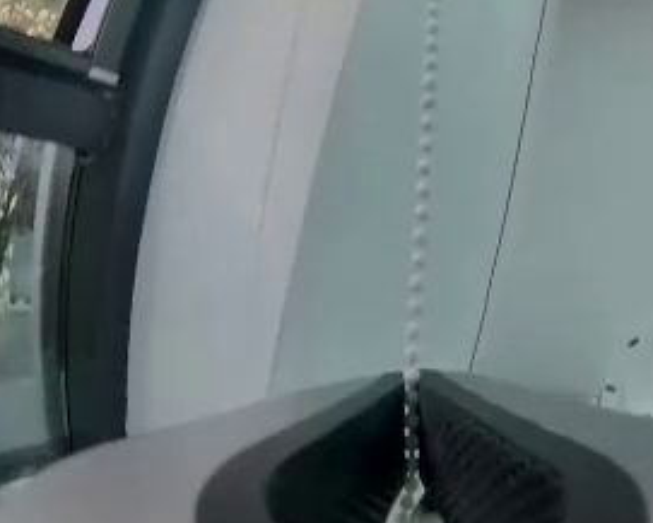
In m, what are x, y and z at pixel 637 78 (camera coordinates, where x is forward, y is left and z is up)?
(1.109, -1.370, 0.794)

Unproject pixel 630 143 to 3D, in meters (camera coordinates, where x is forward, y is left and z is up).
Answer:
(1.166, -1.302, 0.481)

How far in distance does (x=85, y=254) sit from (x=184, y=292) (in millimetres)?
177

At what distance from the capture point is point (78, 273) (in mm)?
439

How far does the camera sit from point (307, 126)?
0.25m

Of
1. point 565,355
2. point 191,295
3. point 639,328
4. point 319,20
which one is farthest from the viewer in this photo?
point 565,355

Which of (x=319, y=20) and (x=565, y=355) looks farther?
(x=565, y=355)

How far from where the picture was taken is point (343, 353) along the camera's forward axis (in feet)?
1.12

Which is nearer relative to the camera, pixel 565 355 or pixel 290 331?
pixel 290 331

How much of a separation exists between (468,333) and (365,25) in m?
0.89

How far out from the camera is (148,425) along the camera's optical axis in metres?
0.42

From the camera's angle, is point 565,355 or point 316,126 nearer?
point 316,126

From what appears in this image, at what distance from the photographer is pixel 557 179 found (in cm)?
134.8

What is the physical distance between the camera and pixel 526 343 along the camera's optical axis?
4.683 feet

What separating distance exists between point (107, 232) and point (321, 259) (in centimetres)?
26.1

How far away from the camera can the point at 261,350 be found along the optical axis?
0.946 feet

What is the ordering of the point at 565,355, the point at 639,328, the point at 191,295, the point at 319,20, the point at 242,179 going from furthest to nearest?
the point at 565,355 > the point at 639,328 > the point at 191,295 > the point at 242,179 > the point at 319,20

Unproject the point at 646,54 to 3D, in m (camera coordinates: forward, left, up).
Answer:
(1.065, -1.430, 0.916)

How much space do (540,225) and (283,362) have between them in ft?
4.87

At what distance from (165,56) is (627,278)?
5.570ft

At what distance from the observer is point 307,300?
283 millimetres

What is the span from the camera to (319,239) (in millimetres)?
272

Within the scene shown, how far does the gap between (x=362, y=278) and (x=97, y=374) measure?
13.82 inches
